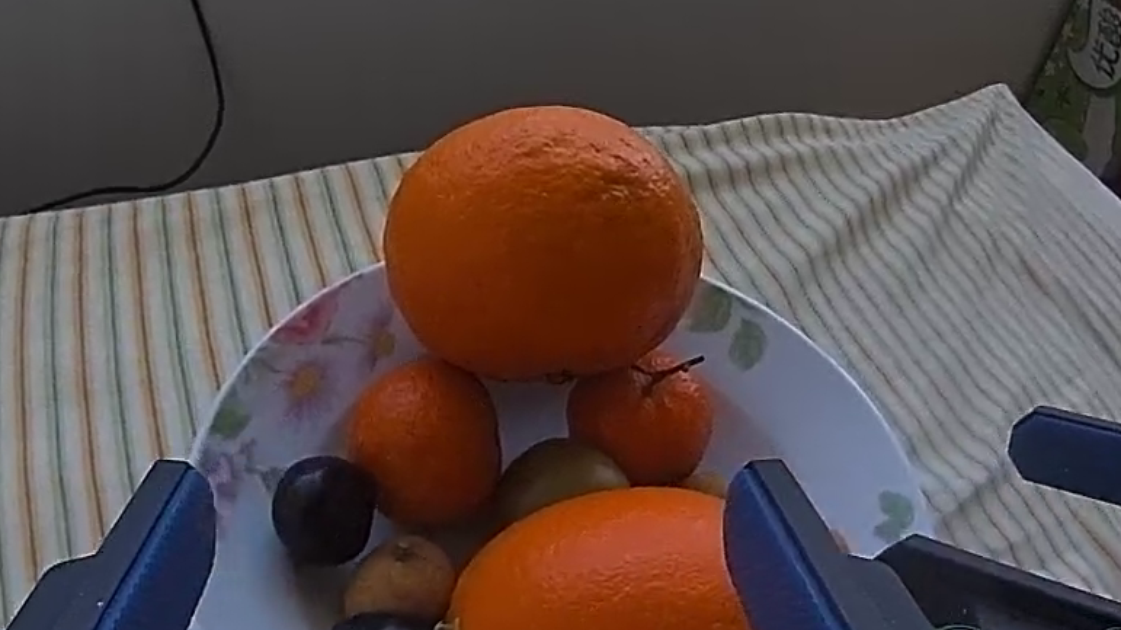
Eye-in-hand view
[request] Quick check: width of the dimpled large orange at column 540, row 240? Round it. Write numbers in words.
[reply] Three inches.
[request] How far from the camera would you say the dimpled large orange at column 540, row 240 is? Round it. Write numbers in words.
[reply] Seven inches.
